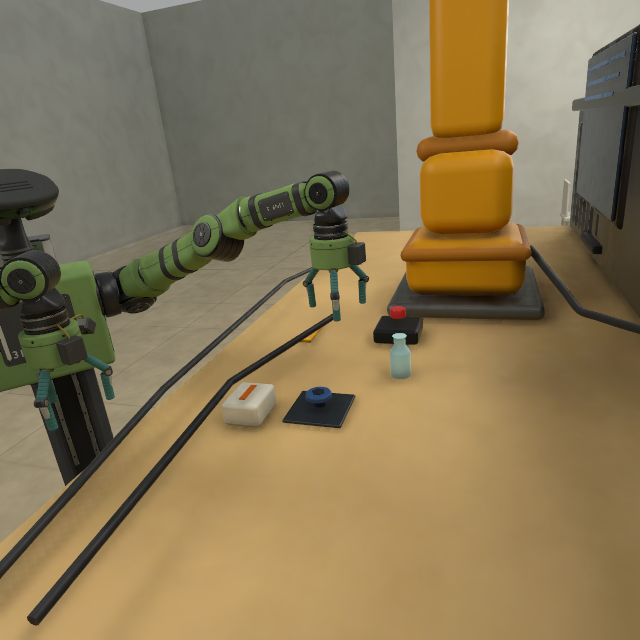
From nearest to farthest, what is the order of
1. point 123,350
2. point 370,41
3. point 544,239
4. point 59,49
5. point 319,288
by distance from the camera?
point 319,288
point 544,239
point 123,350
point 59,49
point 370,41

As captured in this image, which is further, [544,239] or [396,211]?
[396,211]

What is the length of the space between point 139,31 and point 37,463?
26.895ft

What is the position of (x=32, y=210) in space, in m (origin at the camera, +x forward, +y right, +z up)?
(1.017, -0.600, 0.228)

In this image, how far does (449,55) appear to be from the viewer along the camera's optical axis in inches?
50.61

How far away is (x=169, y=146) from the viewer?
8980 millimetres

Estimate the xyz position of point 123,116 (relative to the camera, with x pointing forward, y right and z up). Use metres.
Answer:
(7.906, -3.187, 3.300)

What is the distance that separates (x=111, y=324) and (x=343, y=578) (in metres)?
4.16

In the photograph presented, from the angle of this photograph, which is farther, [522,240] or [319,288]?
[319,288]

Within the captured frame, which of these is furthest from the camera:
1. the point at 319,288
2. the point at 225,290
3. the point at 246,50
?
the point at 246,50

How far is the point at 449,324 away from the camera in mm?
1386

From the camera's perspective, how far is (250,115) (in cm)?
831.3

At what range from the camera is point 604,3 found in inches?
212.37

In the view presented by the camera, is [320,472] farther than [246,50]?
No

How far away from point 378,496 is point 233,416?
13.87 inches

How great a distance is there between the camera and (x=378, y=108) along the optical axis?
7.66 meters

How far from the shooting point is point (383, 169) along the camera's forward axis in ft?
26.15

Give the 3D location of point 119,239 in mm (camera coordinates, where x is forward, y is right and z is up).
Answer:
(7893, -3246, 1303)

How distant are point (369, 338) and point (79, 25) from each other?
7.96 metres

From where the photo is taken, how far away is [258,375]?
3.923 feet

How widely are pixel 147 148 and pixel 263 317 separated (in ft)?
26.33

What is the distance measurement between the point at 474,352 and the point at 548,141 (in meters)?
5.88

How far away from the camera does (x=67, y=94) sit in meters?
6.84
